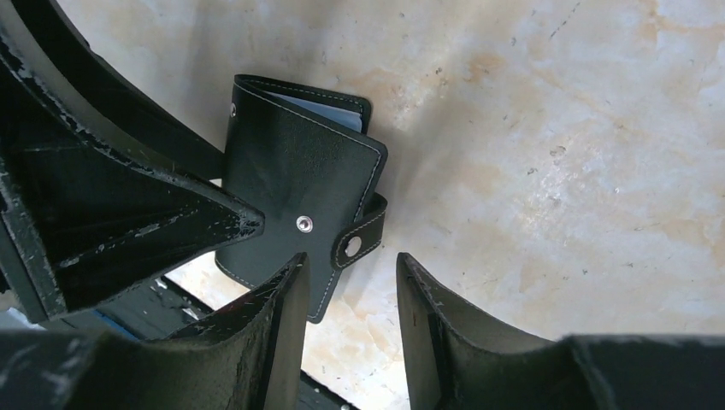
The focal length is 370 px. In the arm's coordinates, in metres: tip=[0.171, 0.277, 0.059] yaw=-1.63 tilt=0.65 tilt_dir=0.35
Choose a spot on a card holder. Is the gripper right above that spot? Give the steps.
Card holder: at (305, 161)
Spot straight below the gripper: (364, 243)
Error right in the picture ≈ -0.031 m
Error up in the picture ≈ 0.034 m
Picture right, in the arm's axes = (cos(yaw), sin(yaw)) = (cos(-1.63), sin(-1.63)) = (-0.059, -0.998)
Picture up, in the arm's axes = (-sin(yaw), cos(yaw)) = (0.998, -0.059)
Move = error right · picture right + error up · picture up = -0.031 · (-0.059, -0.998) + 0.034 · (0.998, -0.059) = (0.036, 0.029) m
New position = tip + move = (0.171, 0.277) + (0.036, 0.029) = (0.207, 0.306) m
Length of the move = √(0.036² + 0.029²) = 0.046 m
Lined up (within 0.02 m)? 0.046 ≥ 0.02, so no
